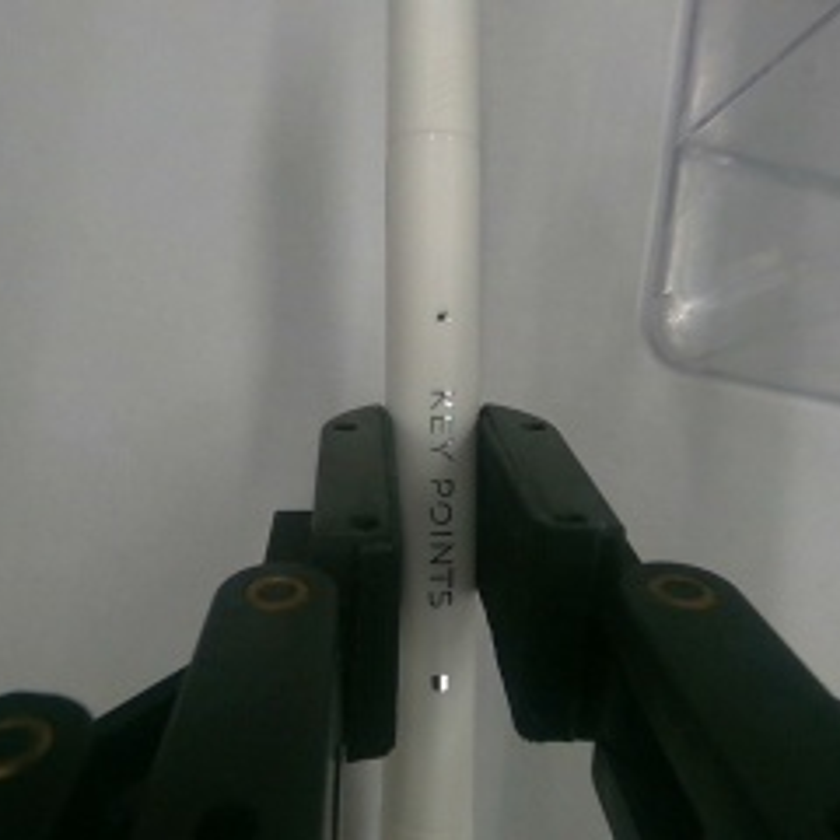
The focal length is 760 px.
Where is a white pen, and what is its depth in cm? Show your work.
Location: (428, 516)
Edges: (392, 419), (472, 420)
Apparent span = √((472 - 392)² + (420 - 419)²) = 80 px
Physical span ≈ 1.0 cm
Distance = focal length · physical span / apparent span = 760 · 1.0 / 80 = 9.5 cm
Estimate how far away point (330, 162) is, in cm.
13.8
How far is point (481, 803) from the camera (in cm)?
13.3
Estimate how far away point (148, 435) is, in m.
0.130
